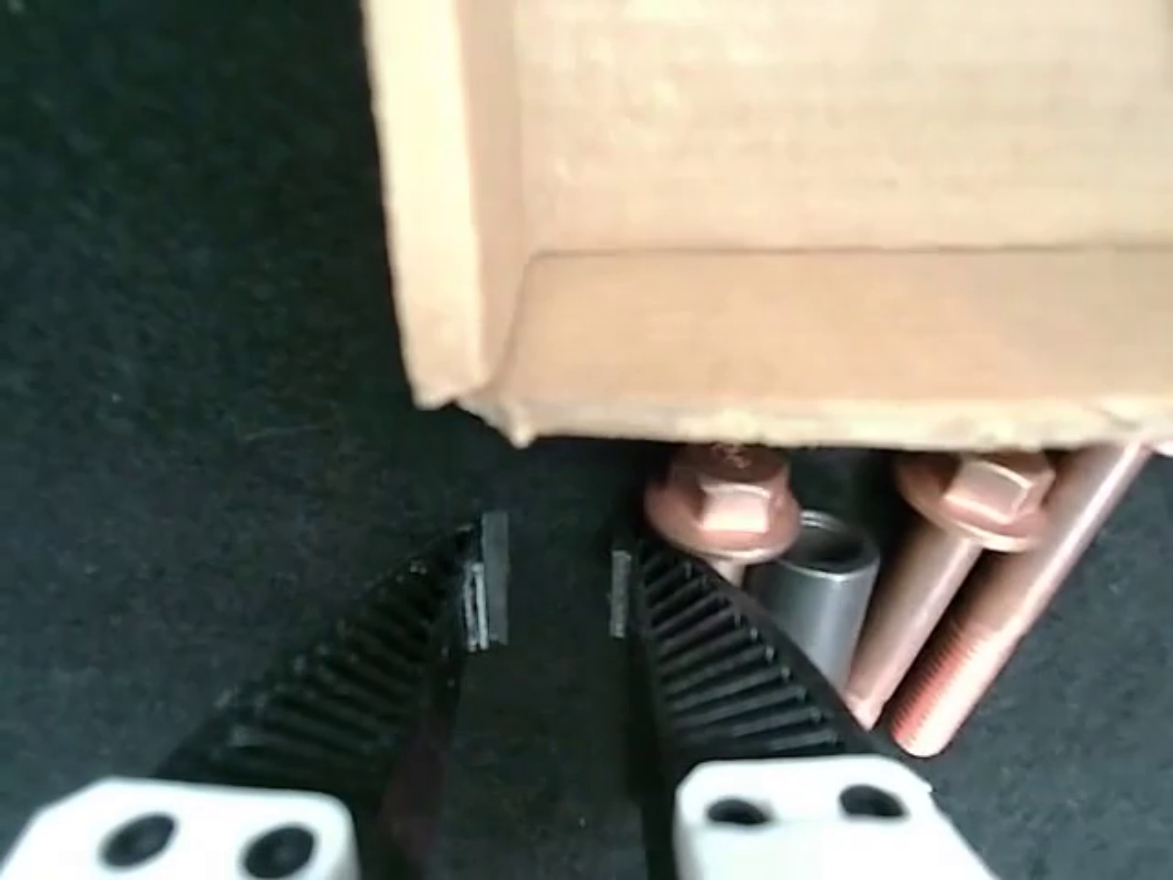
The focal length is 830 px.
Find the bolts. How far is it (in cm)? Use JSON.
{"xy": [737, 501], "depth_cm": 10.7}
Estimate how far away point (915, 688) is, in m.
0.140
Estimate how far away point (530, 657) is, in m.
0.146
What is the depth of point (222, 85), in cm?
10.7
